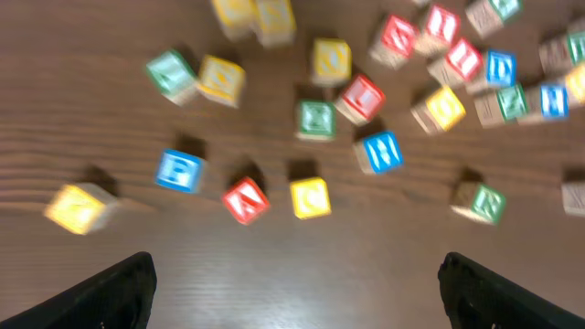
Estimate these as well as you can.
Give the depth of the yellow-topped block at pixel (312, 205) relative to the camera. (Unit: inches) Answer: Maybe 10.2 in.
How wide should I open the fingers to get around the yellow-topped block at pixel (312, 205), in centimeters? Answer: 3.1 cm
